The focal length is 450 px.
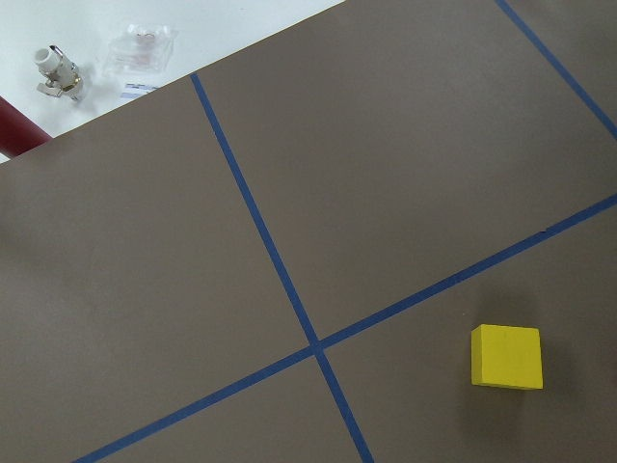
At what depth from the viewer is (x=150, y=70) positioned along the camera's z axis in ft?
2.433

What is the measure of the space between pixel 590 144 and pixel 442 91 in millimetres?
175

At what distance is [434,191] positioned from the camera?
504 millimetres

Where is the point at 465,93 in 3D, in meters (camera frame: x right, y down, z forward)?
(0.189, -0.169, 0.540)

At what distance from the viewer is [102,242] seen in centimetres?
54.1

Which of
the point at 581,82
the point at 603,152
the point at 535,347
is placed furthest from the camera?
the point at 581,82

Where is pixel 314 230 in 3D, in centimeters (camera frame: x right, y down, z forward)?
(0.7, -0.4, 50.9)

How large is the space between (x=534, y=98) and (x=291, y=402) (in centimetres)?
44.0

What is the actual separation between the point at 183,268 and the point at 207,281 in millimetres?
34

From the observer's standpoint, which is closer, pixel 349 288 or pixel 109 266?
pixel 349 288

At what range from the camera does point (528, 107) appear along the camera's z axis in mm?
522

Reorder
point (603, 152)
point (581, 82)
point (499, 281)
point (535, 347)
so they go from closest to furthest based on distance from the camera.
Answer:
point (535, 347), point (499, 281), point (603, 152), point (581, 82)

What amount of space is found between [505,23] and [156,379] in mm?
595

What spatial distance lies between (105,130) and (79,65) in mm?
257

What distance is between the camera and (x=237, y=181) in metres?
0.543

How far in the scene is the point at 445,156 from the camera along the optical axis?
0.516 meters

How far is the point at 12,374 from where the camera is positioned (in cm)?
50.2

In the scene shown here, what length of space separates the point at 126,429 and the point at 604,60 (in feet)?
2.237

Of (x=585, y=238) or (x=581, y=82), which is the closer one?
(x=585, y=238)

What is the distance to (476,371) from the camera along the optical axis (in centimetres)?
41.3

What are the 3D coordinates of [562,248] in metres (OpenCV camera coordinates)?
(0.264, 0.016, 0.464)

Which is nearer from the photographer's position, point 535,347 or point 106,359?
point 535,347

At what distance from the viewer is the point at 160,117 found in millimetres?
591
